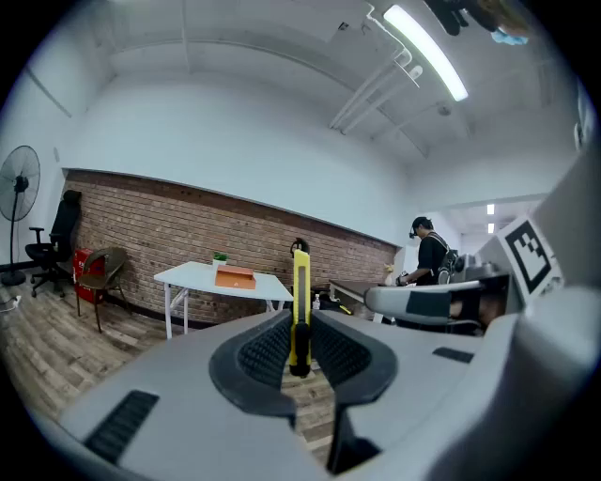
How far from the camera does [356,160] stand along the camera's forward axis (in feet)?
6.099

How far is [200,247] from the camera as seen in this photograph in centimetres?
124.2

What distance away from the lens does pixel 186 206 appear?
46.48 inches

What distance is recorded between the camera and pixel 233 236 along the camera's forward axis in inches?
54.03

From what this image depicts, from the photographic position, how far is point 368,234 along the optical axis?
192.3 centimetres

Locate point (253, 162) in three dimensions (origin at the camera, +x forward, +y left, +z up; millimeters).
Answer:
(1309, 497, 811)

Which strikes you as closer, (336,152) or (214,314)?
(214,314)

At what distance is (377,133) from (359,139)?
0.416 m

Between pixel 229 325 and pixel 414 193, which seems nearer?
pixel 229 325

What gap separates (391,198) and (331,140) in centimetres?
139.0

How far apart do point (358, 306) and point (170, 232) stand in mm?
2402

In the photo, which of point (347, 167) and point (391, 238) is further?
point (391, 238)

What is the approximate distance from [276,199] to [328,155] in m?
0.950

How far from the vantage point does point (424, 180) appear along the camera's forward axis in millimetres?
2123

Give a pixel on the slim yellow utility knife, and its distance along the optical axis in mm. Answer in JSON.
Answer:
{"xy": [300, 310], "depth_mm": 109}

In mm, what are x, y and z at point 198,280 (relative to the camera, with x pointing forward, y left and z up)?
(718, 608, -236)

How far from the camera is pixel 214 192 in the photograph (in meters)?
1.213

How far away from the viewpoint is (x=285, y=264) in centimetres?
159.1
